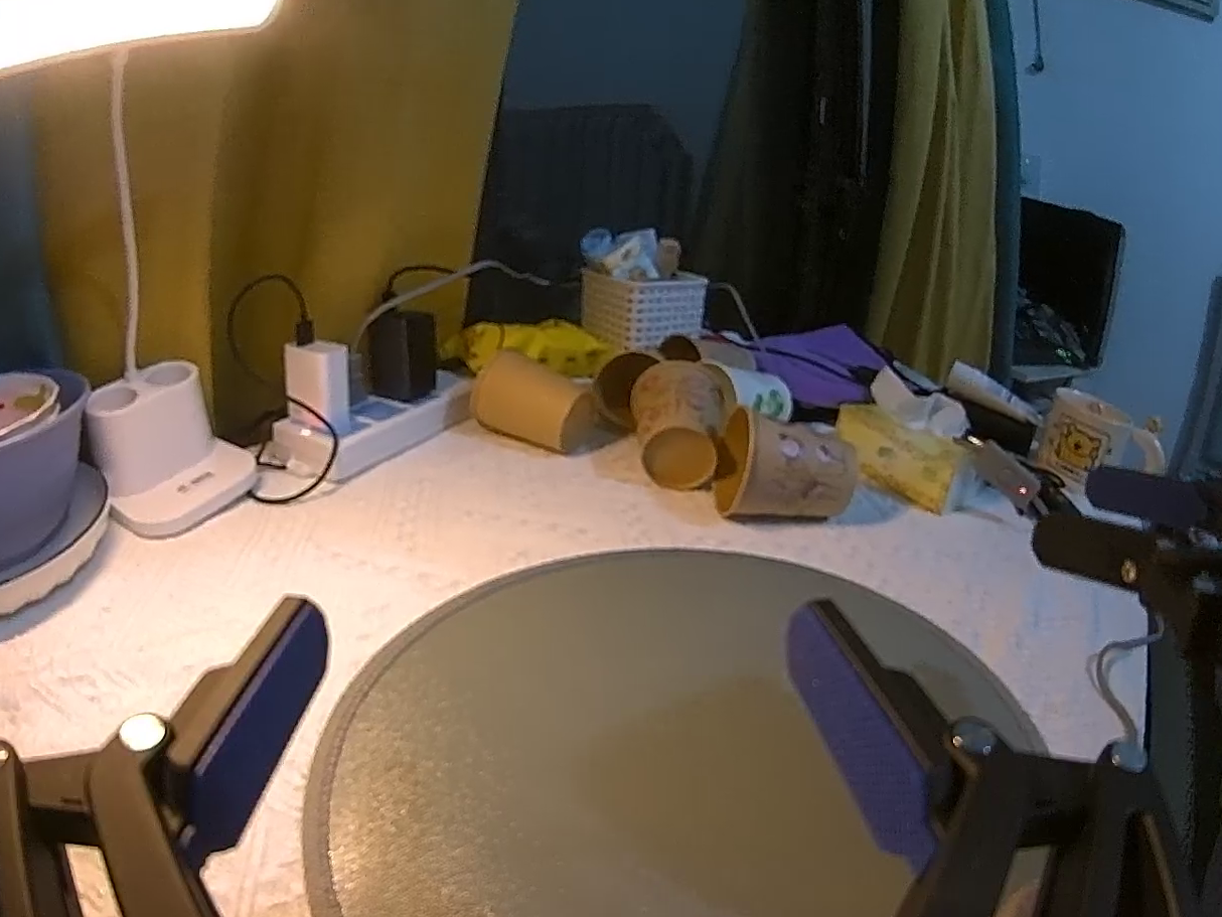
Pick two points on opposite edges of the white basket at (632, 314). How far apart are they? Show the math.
Physical size ≈ 12.2 cm
Edge pixels: (582, 309), (704, 311)
Size in the image = sqrt((704 - 582)^2 + (311 - 309)^2) = 122 px
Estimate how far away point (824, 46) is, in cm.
91.5
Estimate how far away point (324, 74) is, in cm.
36.3
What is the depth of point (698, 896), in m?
0.164
